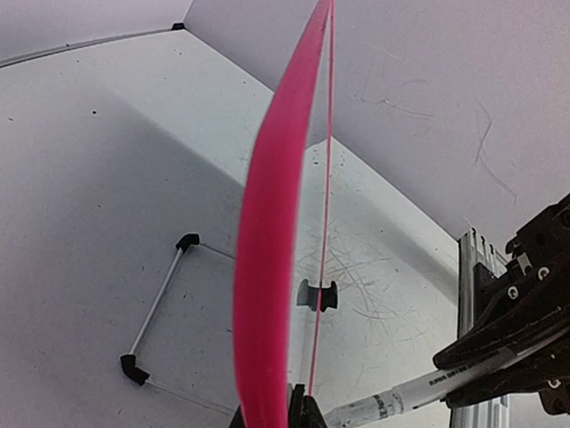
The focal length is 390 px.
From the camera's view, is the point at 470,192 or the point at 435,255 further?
the point at 470,192

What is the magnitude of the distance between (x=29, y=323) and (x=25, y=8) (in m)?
0.407

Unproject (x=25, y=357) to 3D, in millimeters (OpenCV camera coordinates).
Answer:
(-182, 101, 217)

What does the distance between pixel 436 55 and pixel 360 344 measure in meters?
0.508

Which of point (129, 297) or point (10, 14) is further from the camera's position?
point (10, 14)

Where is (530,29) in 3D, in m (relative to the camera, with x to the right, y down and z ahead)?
(0.426, -0.318, 0.525)

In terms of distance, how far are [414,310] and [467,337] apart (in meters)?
0.403

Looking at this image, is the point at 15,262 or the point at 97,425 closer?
the point at 97,425

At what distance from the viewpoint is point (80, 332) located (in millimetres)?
255

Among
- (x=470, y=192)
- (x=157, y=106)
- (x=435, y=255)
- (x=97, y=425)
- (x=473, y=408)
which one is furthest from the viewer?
(x=470, y=192)

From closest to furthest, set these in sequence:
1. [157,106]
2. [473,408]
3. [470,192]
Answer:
[473,408] → [157,106] → [470,192]

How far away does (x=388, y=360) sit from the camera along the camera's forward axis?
0.405 metres

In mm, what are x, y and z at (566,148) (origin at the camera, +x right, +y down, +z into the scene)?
(526, -121, 587)

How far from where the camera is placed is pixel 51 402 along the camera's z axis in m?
0.209

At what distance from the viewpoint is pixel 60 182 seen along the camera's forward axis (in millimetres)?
331

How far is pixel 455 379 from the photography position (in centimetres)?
11.1

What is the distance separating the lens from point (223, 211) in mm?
428

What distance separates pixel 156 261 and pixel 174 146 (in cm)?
17.5

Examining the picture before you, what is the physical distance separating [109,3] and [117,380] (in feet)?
1.826

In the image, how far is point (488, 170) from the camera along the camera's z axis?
0.667 metres

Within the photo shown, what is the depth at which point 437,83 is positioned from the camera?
63.5 centimetres

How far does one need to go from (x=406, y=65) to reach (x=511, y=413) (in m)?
0.598

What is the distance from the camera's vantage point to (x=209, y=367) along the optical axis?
29.6cm
